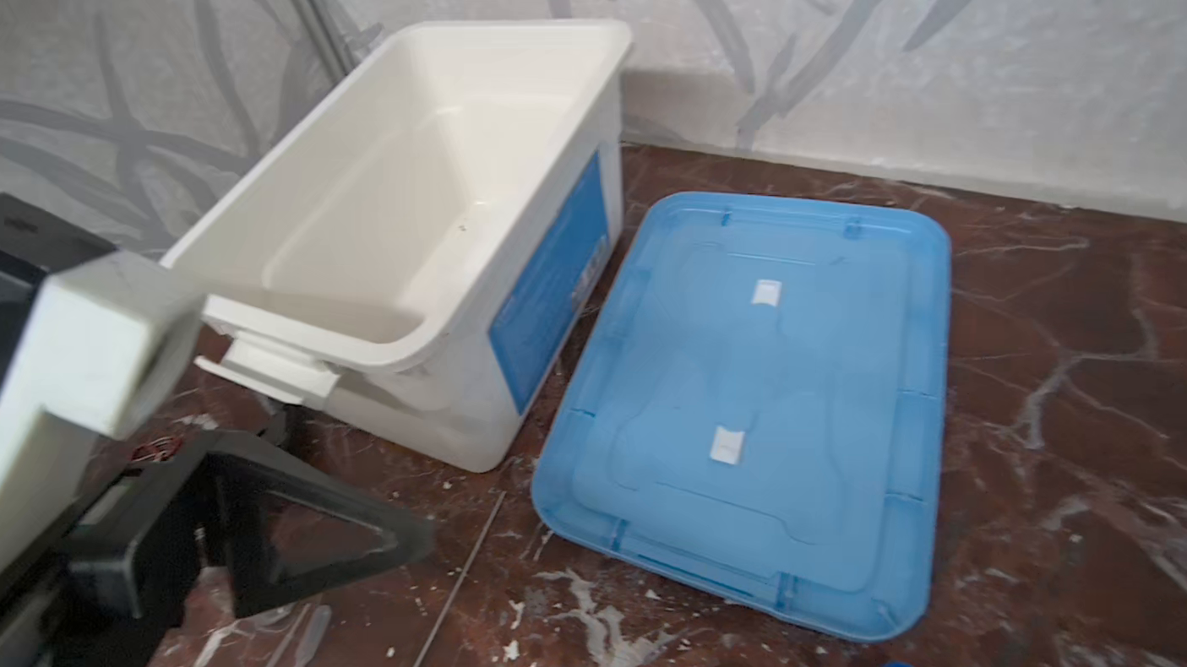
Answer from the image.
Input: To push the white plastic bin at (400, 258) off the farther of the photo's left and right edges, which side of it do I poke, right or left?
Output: left
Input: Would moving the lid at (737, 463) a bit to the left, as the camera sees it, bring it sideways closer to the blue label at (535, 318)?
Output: yes
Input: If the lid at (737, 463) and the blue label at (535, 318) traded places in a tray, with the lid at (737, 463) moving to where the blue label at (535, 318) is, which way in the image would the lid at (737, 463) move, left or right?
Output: left
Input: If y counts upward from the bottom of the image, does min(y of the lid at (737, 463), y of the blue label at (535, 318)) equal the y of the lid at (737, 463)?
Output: yes
